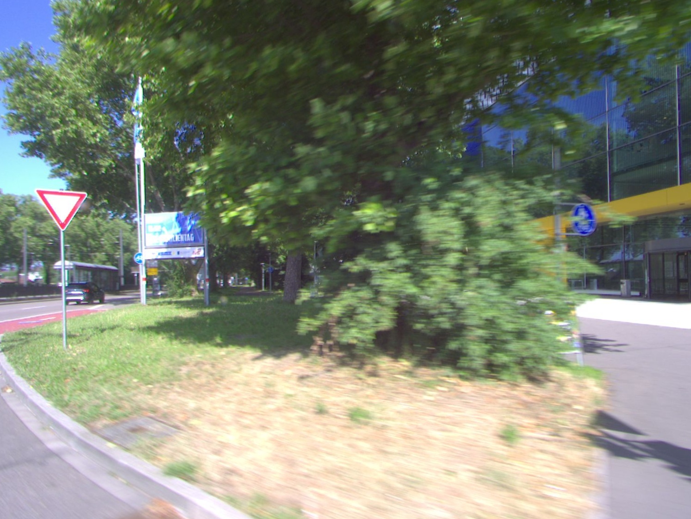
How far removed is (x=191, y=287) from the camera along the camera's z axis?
32665 millimetres

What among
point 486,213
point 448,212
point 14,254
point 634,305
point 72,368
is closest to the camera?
point 486,213

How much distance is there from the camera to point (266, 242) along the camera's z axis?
606 cm

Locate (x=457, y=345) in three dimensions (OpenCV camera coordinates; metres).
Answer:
(1.33, 0.99, 5.33)

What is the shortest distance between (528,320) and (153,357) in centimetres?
582

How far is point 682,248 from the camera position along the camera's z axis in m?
20.7

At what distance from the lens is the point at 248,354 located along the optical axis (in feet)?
24.1

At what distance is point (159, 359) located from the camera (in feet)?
24.4

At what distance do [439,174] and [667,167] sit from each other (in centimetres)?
4857

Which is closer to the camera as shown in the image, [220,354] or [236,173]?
[236,173]

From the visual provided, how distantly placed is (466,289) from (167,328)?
335 inches

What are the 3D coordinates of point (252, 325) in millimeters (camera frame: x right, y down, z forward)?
(-2513, 1729, 12365)

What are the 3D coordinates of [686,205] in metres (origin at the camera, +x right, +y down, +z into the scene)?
(15.64, -2.39, 20.29)

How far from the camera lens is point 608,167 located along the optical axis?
84.7ft

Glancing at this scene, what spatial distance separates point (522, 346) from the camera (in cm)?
535

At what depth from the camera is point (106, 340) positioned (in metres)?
9.83

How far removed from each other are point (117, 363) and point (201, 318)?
24.5 ft

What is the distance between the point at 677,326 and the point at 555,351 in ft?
36.7

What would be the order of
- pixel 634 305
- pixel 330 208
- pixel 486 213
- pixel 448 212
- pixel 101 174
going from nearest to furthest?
pixel 486 213 < pixel 448 212 < pixel 330 208 < pixel 634 305 < pixel 101 174

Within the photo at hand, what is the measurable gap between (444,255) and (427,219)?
122cm

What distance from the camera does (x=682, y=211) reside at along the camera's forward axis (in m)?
22.4

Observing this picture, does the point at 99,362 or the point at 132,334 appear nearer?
the point at 99,362
